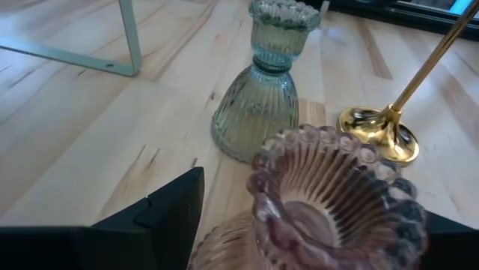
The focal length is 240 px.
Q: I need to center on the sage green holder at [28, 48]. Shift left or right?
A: Left
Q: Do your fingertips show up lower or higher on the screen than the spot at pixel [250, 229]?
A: Higher
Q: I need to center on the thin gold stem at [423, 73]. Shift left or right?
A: Right
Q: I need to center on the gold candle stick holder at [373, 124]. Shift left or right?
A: Right
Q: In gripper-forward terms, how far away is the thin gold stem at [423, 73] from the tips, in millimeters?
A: 77 mm
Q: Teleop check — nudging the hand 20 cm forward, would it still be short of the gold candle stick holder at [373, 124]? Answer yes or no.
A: No
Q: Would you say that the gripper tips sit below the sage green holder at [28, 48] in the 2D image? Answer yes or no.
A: Yes
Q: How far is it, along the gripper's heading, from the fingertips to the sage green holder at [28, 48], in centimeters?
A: 15.4 cm
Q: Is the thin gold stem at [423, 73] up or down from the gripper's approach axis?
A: Up
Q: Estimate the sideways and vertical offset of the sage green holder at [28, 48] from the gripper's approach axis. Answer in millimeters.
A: Left by 220 mm, up by 57 mm
